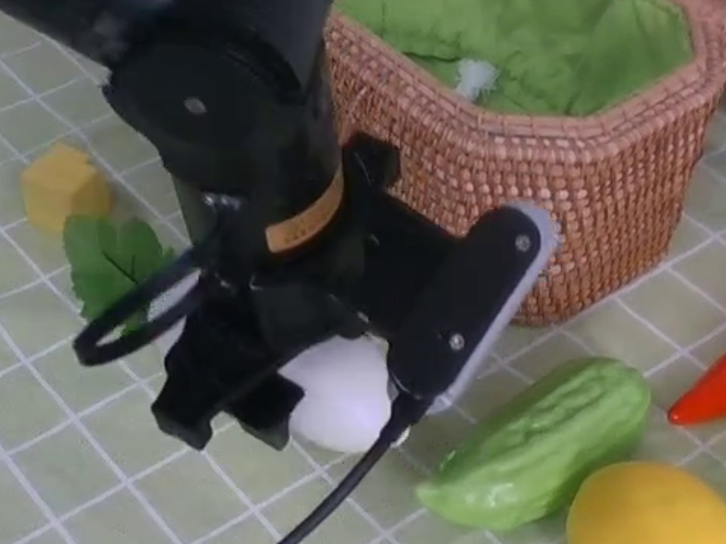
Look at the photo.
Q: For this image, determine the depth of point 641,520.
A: roughly 0.573 meters
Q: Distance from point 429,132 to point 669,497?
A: roughly 0.198 meters
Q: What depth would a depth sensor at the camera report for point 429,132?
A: roughly 0.653 meters
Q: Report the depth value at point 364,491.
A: roughly 0.641 meters
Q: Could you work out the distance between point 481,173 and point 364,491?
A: roughly 0.156 meters
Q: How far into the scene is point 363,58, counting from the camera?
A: roughly 0.680 meters
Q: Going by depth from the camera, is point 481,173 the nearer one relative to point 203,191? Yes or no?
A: no
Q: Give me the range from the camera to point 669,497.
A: roughly 0.579 meters
